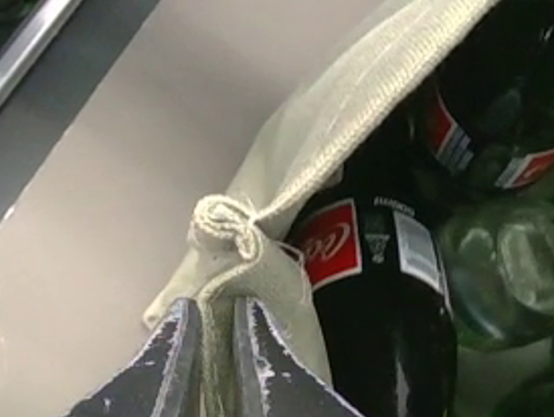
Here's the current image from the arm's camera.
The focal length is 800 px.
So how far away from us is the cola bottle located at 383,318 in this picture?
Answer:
Approximately 10.9 inches.
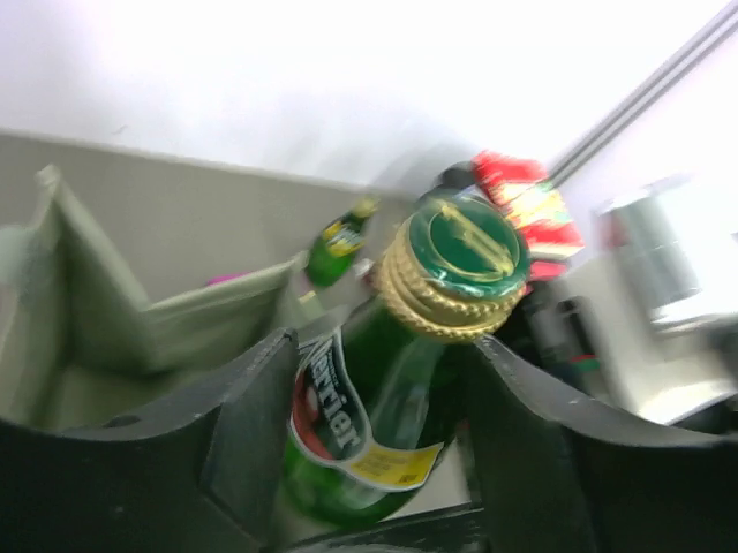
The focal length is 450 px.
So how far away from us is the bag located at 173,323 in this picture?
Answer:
Approximately 12.1 inches.
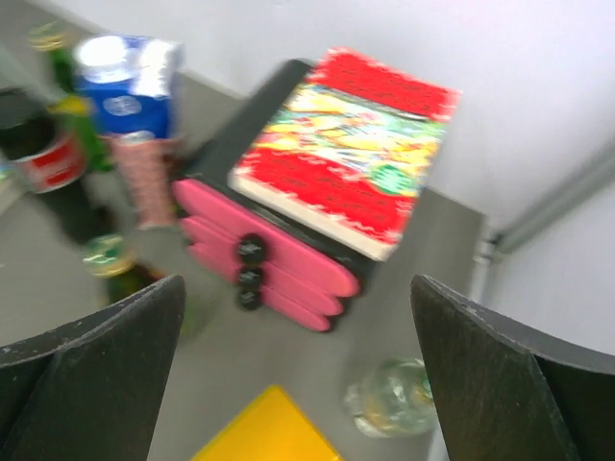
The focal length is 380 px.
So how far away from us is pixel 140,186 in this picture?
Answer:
Approximately 15.0 inches.
